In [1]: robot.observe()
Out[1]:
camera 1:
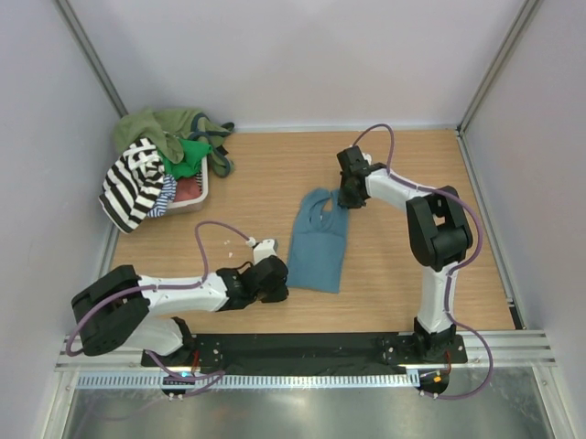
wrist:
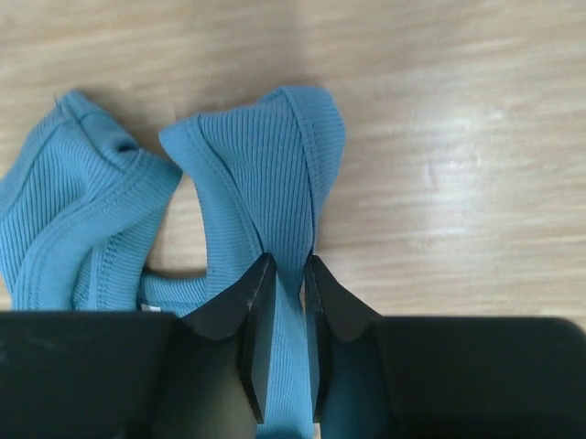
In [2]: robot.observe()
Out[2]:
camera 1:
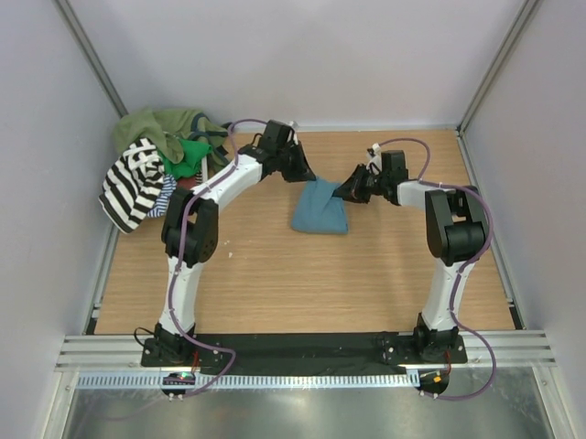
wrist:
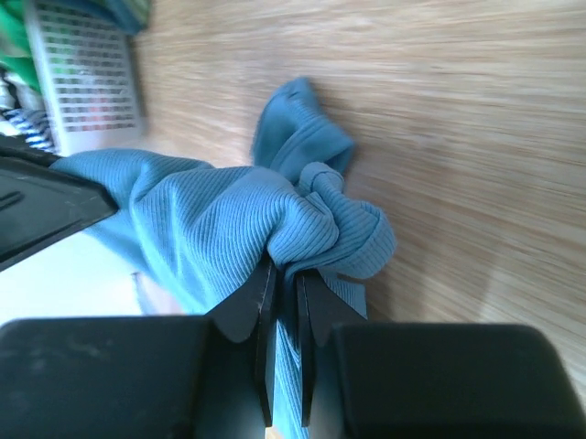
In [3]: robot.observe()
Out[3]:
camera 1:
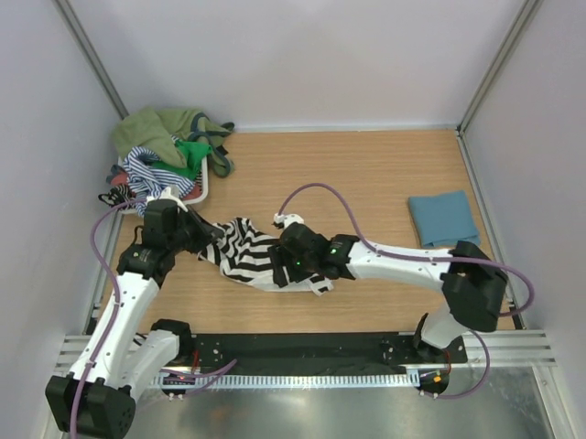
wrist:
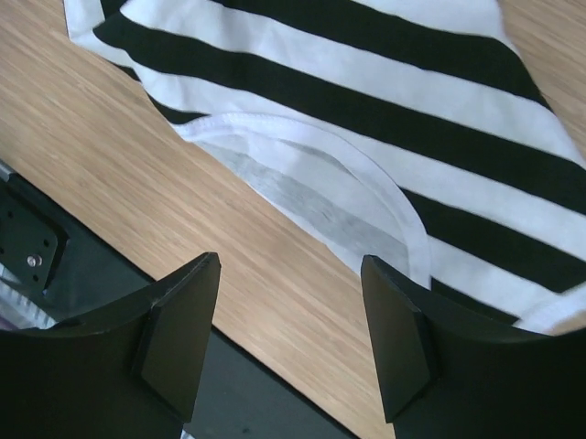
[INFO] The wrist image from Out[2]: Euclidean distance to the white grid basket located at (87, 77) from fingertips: 0.398 m
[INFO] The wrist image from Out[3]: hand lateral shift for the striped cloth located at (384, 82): right: 0.047 m
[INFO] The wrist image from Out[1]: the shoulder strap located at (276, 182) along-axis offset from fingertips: 0.013 m
